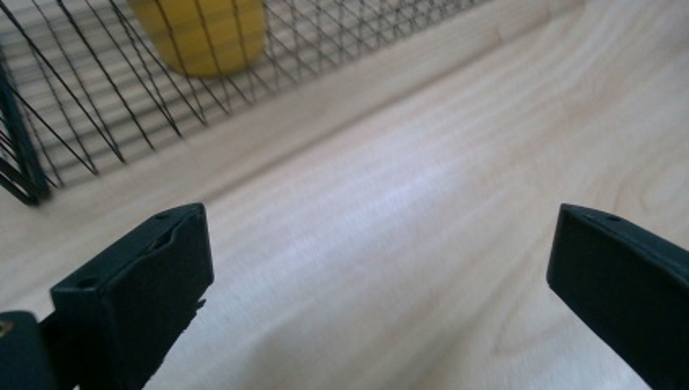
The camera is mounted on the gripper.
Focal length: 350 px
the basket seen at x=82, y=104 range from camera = 17.7 centimeters
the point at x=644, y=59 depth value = 21.1 centimeters
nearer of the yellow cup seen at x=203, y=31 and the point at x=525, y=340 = the point at x=525, y=340
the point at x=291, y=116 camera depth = 17.8 centimeters
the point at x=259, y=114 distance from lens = 17.7 centimeters
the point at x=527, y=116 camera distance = 18.1 centimeters
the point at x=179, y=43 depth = 17.3 centimeters
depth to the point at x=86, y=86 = 18.4 centimeters
